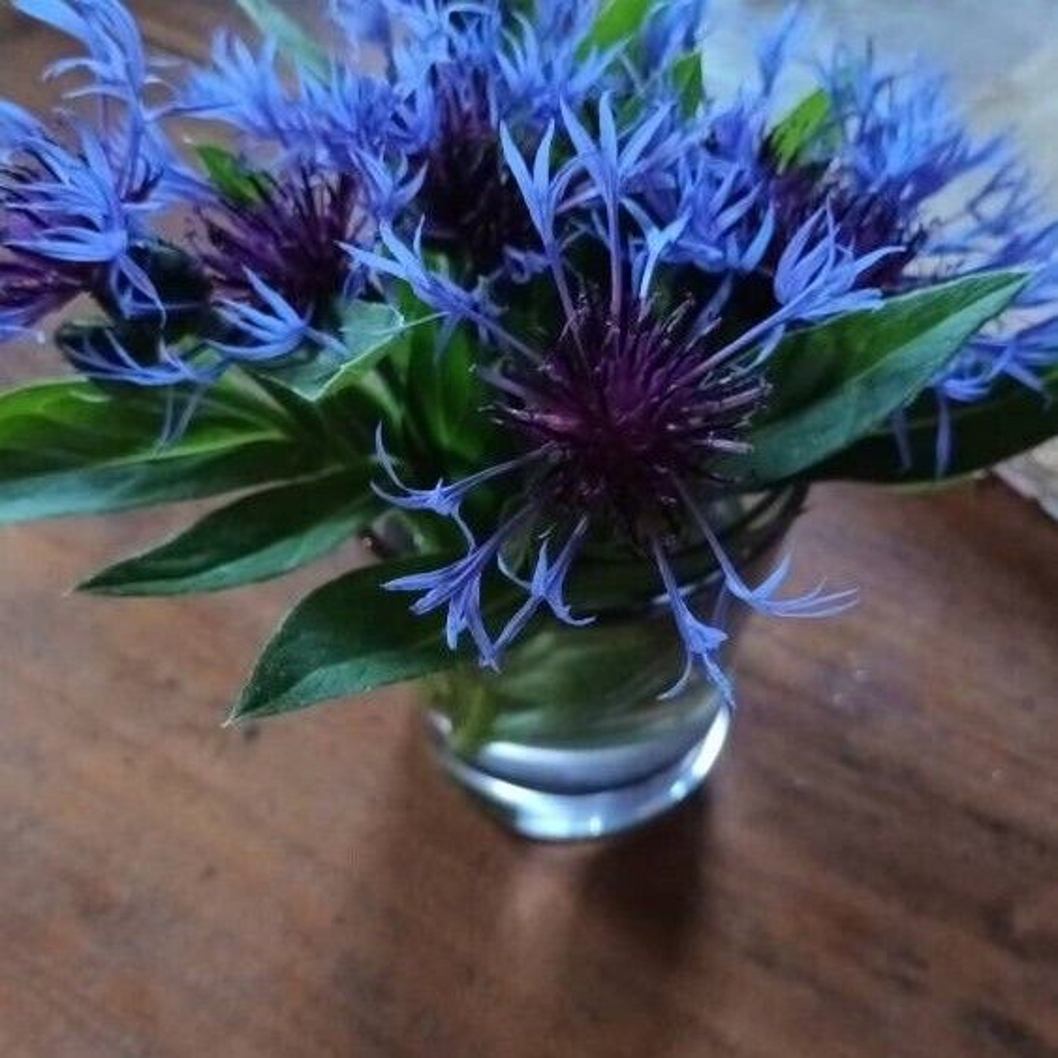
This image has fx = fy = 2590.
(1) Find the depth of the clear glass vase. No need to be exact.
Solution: 40 cm
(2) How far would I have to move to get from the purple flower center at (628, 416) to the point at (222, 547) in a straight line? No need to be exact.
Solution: 7 cm
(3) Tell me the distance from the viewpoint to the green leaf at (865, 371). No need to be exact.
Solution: 33 cm
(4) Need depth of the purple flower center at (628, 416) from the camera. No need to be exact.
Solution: 31 cm
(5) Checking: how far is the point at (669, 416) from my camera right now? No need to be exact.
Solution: 31 cm
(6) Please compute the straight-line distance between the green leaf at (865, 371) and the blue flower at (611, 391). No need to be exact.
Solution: 4 cm
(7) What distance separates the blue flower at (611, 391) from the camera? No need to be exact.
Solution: 31 cm
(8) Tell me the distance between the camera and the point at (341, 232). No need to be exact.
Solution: 34 cm
